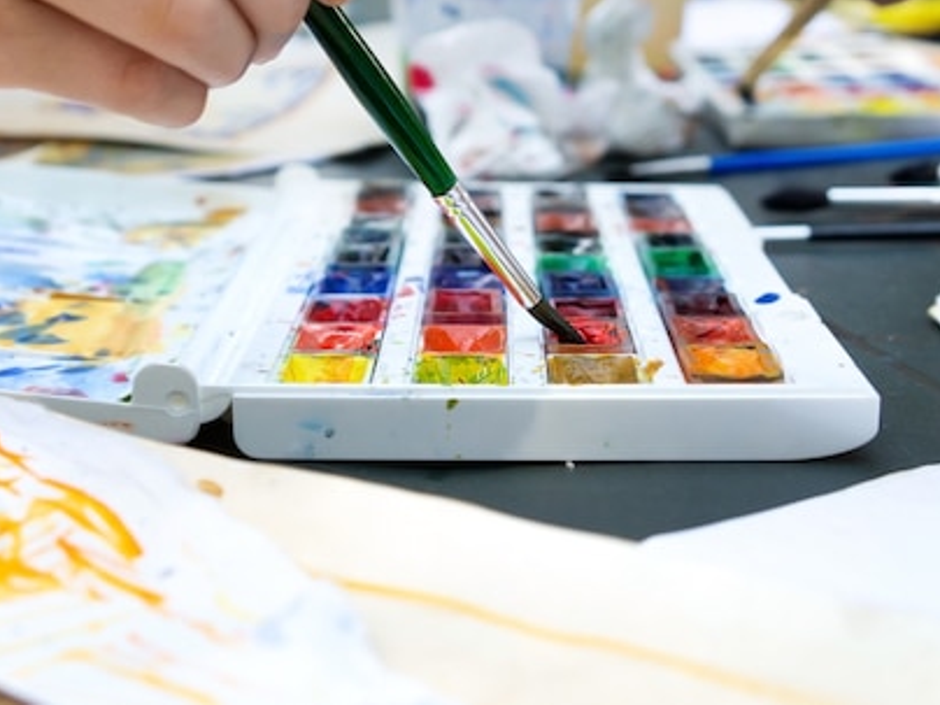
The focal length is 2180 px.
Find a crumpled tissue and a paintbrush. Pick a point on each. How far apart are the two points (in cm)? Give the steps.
Crumpled tissue: pixel (538, 103), depth: about 64.6 cm
Paintbrush: pixel (426, 159), depth: about 46.8 cm
Offset across the image: about 4.3 cm
Depth offset = 64.6 - 46.8 = 17.8 cm
Straight-line distance = sqrt(offset across the image^2 + depth offset^2) = sqrt(4.3^2 + 17.8^2) = 18.3 cm
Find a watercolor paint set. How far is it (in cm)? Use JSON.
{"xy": [303, 312], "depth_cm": 48.1}
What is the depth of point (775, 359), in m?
0.456
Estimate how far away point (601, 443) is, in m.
0.440
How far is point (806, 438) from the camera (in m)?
0.441
